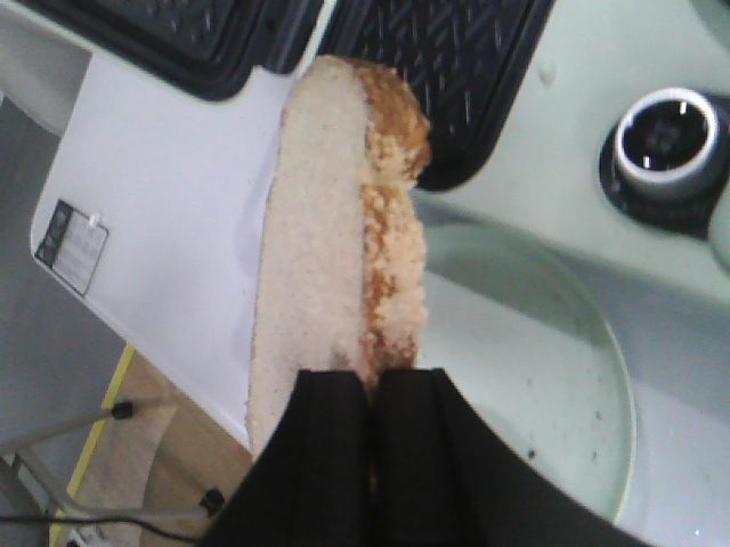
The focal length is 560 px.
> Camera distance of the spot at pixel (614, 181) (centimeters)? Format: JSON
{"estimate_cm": 20.2}
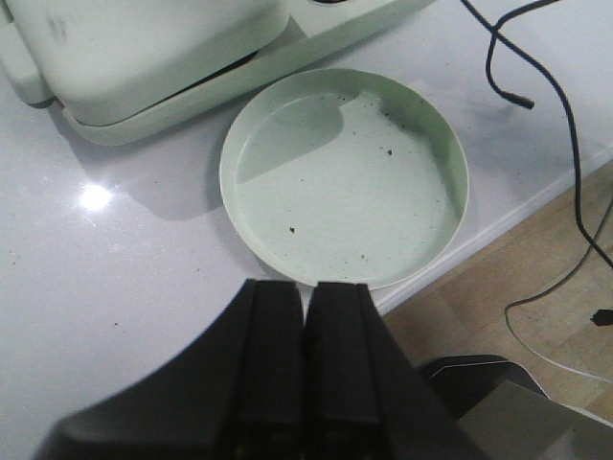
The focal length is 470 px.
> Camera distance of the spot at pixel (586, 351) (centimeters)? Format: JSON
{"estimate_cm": 107.1}
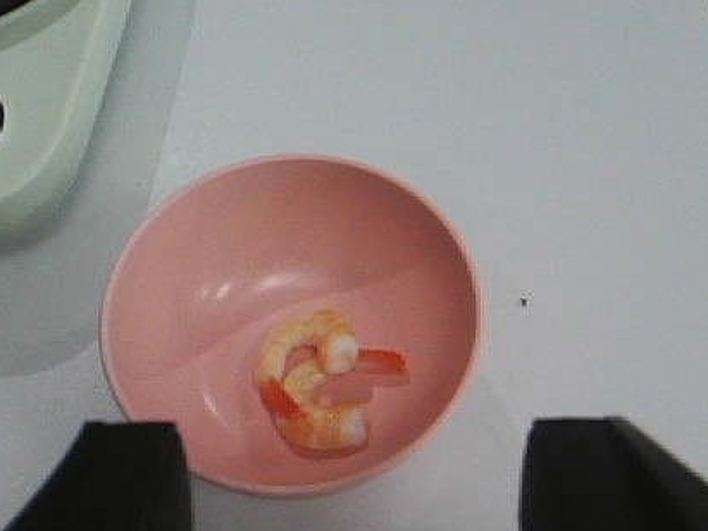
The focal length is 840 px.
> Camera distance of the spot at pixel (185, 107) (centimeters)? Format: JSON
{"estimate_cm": 41.7}
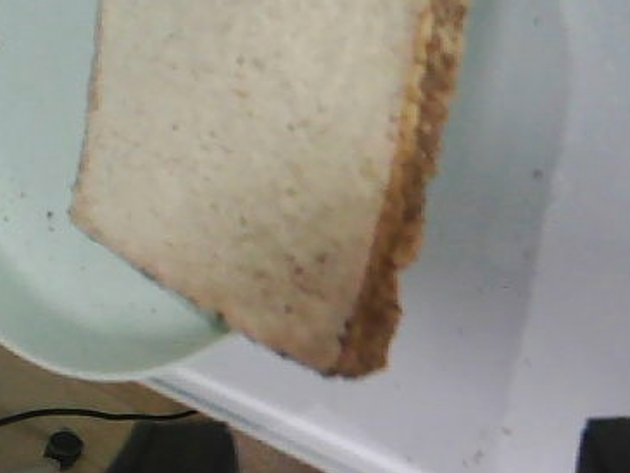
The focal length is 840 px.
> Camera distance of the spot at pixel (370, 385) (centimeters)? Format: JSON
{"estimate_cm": 18.2}
